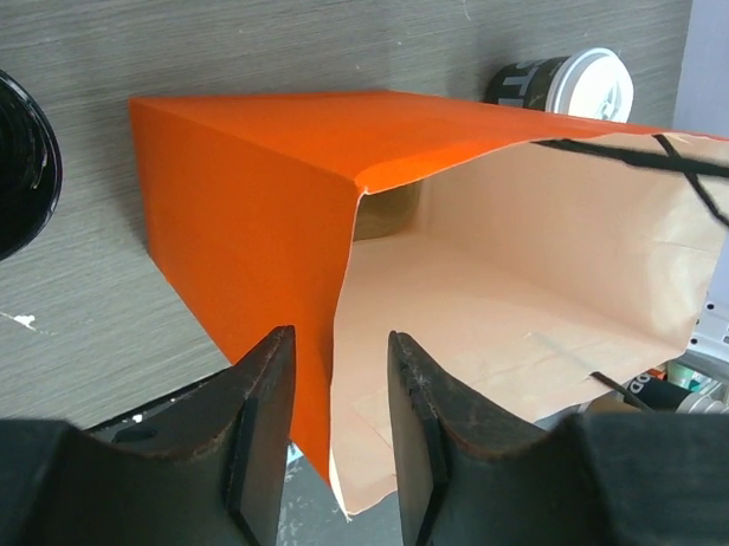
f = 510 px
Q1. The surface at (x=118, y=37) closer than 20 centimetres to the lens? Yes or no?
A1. No

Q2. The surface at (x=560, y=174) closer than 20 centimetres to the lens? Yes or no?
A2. No

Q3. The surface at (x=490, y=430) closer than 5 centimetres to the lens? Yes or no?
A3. No

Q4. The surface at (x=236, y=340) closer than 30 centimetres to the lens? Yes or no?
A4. Yes

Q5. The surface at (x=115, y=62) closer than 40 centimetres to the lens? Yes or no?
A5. Yes

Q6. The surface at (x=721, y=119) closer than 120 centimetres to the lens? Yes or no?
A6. Yes

